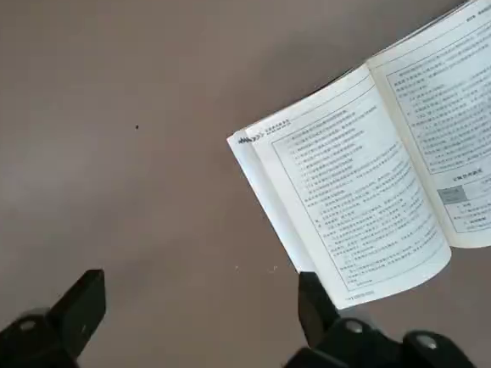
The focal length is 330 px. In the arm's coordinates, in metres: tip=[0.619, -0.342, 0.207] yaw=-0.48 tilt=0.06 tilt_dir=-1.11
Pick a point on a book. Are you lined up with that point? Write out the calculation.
Book: pixel (367, 173)
Where the gripper would land: (207, 183)
Gap right in the image: about 0.162 m
Gap up in the image: about 0.017 m
Image right, in the arm's axes = (cos(yaw), sin(yaw)) = (cos(-0.48), sin(-0.48)) = (0.887, -0.462)
Image up, in the arm's axes = (-sin(yaw), cos(yaw)) = (0.462, 0.887)
Move = gap right * image right + gap up * image up = 0.162 * (0.887, -0.462) + 0.017 * (0.462, 0.887) = (0.152, -0.060) m
Target = tip + move = (0.619, -0.342) + (0.152, -0.060) = (0.771, -0.402) m
Length of the move = sqrt(0.152^2 + (-0.060)^2) = 0.163 m
Lined up (within 0.02 m)? 0.163 >= 0.02, so no
